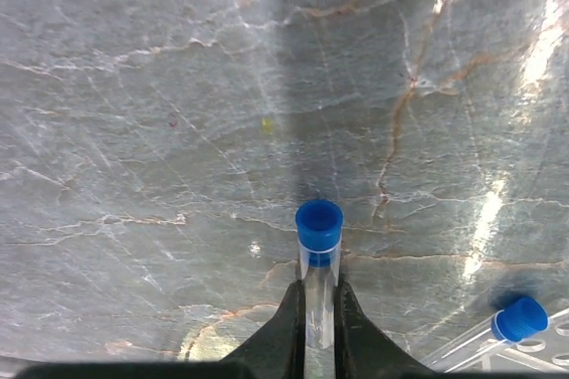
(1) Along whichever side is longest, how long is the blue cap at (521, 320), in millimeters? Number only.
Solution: 19
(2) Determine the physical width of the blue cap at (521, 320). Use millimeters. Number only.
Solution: 12
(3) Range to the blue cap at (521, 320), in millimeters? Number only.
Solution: 136
